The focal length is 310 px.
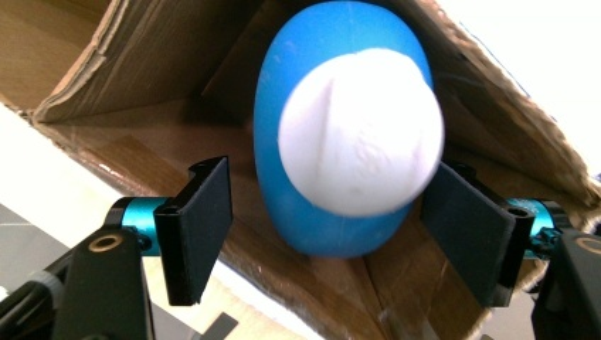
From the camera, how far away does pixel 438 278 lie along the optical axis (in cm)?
13.4

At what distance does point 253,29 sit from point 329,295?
196 millimetres

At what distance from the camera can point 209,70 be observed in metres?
0.214

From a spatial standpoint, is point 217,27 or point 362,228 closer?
point 362,228

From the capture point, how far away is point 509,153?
0.118 m

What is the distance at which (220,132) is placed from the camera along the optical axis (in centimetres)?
19.4

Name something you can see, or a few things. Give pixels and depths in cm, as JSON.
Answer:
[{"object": "bottle", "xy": [319, 227], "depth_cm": 8.9}]

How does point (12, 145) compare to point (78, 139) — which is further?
point (12, 145)

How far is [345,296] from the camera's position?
0.132m

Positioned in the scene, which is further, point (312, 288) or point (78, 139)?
point (312, 288)

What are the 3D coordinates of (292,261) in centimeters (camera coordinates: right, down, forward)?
(-0.3, 3.7, 12.5)

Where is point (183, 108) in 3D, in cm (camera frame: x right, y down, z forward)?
(-7.0, -3.7, 18.4)

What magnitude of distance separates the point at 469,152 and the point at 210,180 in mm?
132

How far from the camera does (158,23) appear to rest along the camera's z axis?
10.3 centimetres

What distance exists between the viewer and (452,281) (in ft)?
0.419

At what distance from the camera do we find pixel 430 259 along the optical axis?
14.5cm

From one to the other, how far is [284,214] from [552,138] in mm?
82

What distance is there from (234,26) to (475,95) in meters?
0.159
